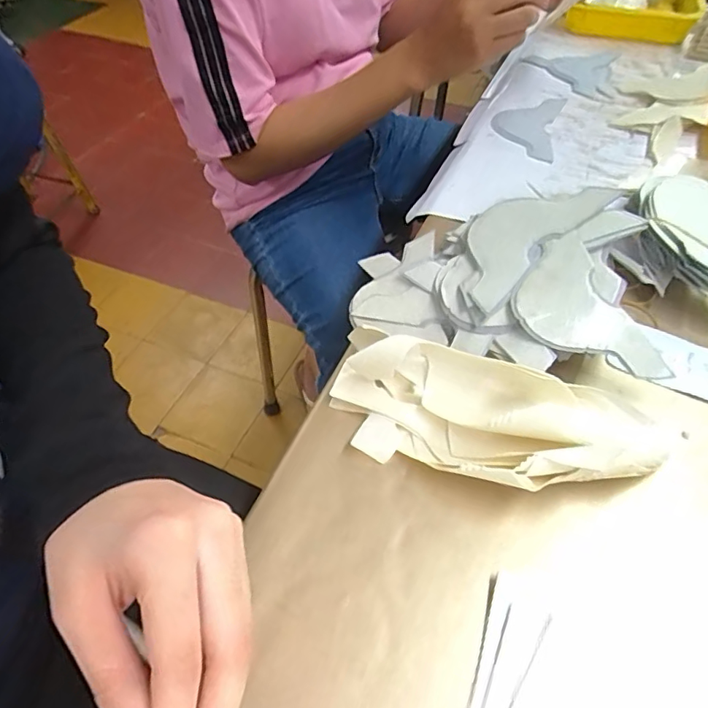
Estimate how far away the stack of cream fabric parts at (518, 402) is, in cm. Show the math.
Edge pixels: (333, 380), (658, 467)
Actual span ≈ 21.8 cm
Span in pixels = √((658 - 333)² + (467 - 380)²) = 336 px
Focal length ≈ 530 px
Distance from the camera = focal length · actual span / span in pixels = 530 · 21.8 / 336 = 34.4 cm
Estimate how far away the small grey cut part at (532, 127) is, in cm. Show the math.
Edge pixels: (490, 126), (566, 100)
Actual span ≈ 9.1 cm
Span in pixels = √((566 - 490)² + (126 - 100)²) = 80 px
Distance from the camera = focal length · actual span / span in pixels = 530 · 9.1 / 80 = 60.3 cm
